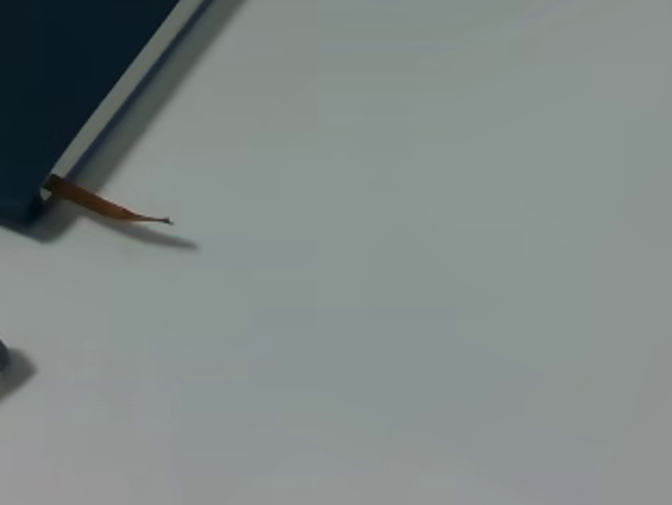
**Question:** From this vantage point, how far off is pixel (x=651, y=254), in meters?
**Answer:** Around 0.450 meters.

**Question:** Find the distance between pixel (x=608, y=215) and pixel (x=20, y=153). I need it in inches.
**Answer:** Just about 8.1 inches.

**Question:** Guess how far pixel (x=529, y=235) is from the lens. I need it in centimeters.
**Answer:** The depth is 45.3 centimeters.

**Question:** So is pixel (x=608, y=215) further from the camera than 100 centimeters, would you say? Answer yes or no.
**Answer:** no

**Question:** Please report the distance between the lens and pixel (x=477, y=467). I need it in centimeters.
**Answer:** Maybe 40.1 centimeters.

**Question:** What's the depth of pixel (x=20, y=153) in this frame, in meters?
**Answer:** Close to 0.446 meters.

